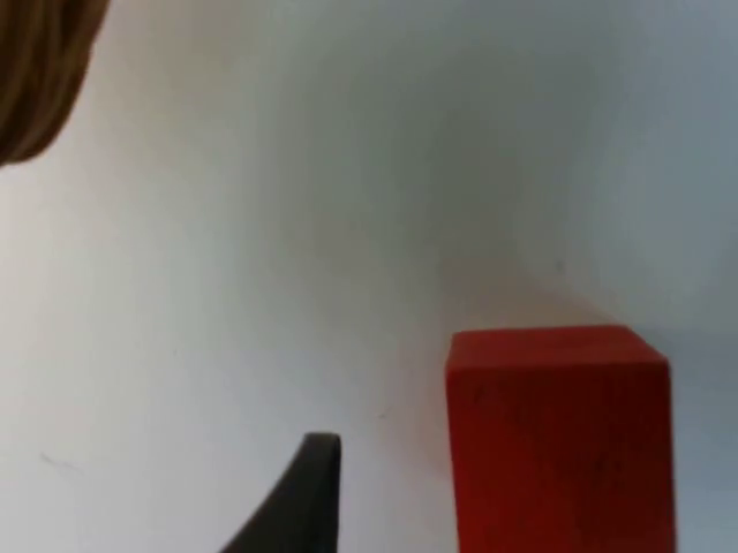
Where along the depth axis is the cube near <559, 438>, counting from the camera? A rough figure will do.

around 16 cm

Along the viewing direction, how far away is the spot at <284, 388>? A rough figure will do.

around 22 cm

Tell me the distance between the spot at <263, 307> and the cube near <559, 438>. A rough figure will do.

around 10 cm

